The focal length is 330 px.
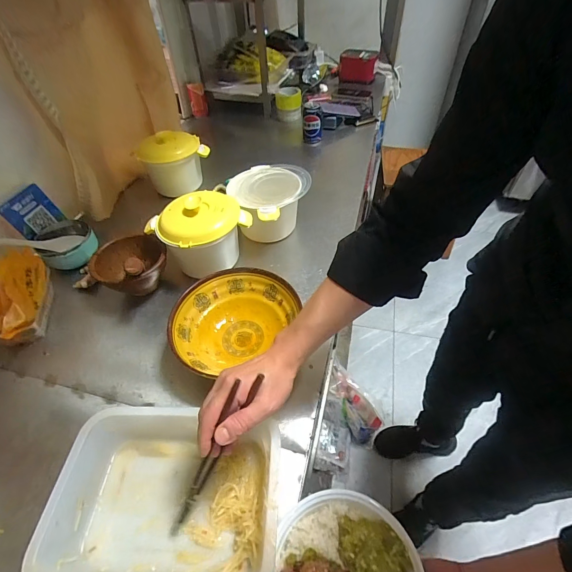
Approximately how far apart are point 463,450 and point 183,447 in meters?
1.069

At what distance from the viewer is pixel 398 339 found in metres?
1.468

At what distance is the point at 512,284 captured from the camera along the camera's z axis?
45.8 centimetres

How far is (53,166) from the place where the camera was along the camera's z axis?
872 millimetres

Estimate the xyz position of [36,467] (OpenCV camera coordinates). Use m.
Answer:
(-0.406, 0.296, 0.534)

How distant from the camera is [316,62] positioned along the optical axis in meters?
1.581

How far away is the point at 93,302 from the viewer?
2.287ft

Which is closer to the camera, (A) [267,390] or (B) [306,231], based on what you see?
(A) [267,390]

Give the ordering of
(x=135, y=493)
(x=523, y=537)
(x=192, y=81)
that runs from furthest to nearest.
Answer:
1. (x=192, y=81)
2. (x=523, y=537)
3. (x=135, y=493)

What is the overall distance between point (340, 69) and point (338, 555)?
1.802 m

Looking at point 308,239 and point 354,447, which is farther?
point 354,447

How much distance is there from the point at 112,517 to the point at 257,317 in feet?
1.197

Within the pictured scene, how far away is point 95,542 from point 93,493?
0.057 m

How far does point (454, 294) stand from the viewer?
1.589 m

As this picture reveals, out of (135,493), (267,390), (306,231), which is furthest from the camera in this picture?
(306,231)

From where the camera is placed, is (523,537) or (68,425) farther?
(523,537)

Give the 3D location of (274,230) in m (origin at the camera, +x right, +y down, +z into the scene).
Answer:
(-0.028, -0.134, 0.796)

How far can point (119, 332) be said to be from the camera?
2.151 feet

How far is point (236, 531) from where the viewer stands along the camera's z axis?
41.9 centimetres

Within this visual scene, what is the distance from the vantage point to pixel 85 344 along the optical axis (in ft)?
2.106

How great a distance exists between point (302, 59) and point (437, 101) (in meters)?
1.068

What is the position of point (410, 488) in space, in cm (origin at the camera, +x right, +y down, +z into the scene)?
(42.0, 67.9, 110.2)

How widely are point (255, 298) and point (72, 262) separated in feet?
1.513
